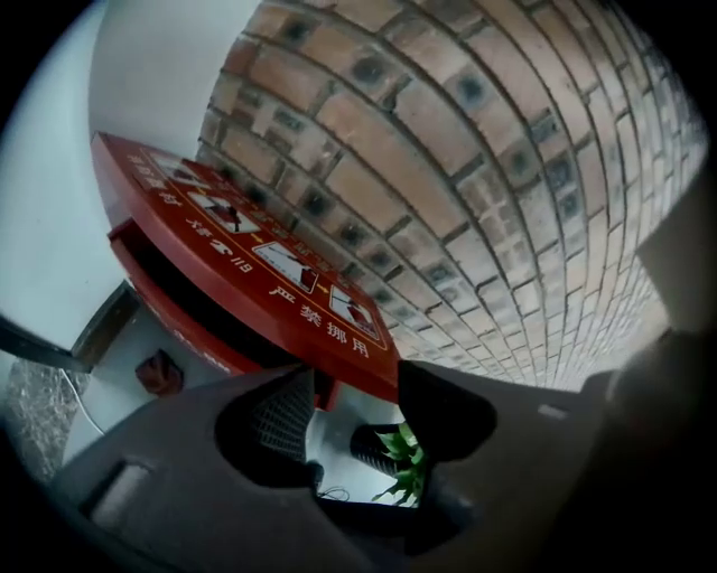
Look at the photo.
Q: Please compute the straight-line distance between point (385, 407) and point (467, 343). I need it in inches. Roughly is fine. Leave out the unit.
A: 30
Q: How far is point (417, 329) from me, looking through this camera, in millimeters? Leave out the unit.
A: 411
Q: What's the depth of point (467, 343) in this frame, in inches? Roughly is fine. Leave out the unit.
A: 17
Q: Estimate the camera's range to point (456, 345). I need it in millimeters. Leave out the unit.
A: 438
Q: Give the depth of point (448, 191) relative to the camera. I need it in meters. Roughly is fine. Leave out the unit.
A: 0.19
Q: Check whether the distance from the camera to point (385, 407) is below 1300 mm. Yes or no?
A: yes
